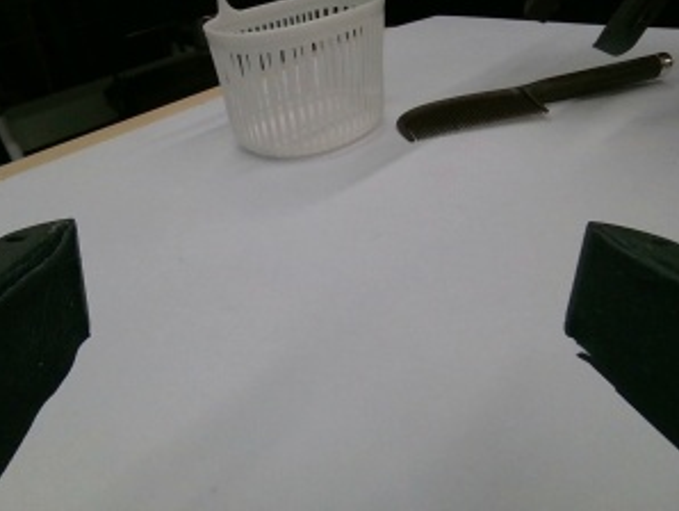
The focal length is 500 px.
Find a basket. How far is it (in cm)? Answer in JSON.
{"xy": [297, 46], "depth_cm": 32.0}
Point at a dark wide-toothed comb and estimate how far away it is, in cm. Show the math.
Pixel: (454, 115)
Opposite edges: (397, 127), (667, 69)
Size in pixels = sqrt((667 - 397)^2 + (127 - 69)^2) = 276 px
True size: about 22.0 cm
Depth = focal length * true size / size in pixels = 500 * 22.0 / 276 = 39.9 cm
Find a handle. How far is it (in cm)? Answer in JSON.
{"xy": [568, 85], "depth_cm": 38.7}
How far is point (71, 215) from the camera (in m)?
0.34
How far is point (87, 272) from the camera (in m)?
0.28
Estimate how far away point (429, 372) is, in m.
0.20
